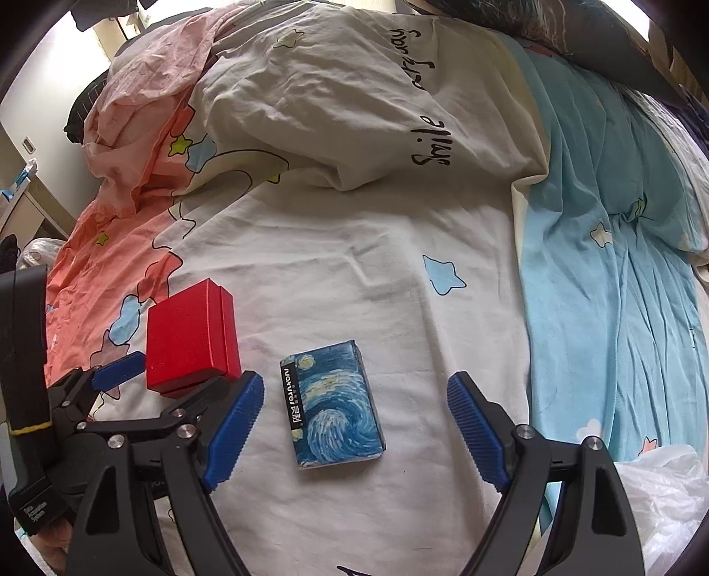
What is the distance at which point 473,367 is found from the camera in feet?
0.466

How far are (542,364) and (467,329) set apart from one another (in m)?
0.052

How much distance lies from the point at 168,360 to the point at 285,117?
21.1cm

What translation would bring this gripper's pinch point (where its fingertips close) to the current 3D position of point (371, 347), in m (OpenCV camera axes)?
(0.009, -0.010, 0.033)

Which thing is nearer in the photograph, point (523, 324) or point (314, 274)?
point (523, 324)

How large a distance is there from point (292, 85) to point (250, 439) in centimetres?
27.8

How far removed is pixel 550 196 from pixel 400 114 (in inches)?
5.55

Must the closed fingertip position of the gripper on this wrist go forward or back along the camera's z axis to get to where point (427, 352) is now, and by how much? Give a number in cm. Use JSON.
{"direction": "forward", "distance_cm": 2.0}

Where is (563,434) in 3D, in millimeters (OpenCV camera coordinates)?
(123, 78, 111)

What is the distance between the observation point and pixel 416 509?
0.116m

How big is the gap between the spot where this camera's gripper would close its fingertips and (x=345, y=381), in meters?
0.010

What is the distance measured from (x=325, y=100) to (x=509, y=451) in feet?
0.801

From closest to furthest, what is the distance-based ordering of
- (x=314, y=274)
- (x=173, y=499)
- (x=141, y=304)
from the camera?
(x=173, y=499) → (x=314, y=274) → (x=141, y=304)

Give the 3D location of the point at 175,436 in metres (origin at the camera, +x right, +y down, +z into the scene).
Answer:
(-0.057, 0.043, 0.065)

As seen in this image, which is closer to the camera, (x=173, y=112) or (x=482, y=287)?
(x=482, y=287)

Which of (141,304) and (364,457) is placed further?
(141,304)

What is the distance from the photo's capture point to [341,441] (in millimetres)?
123

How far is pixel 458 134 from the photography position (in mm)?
171

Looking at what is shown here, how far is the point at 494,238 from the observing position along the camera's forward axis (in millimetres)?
182

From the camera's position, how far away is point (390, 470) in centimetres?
12.9

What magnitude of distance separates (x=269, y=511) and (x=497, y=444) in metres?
0.141

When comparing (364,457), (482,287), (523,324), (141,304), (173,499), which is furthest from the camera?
(141,304)

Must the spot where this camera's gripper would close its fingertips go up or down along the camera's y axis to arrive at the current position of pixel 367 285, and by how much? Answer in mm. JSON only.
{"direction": "up", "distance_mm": 48}

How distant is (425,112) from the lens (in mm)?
167

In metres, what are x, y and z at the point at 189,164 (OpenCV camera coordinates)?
(-0.198, -0.166, 0.251)

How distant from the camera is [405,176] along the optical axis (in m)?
0.211

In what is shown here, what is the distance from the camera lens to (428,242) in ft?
0.625
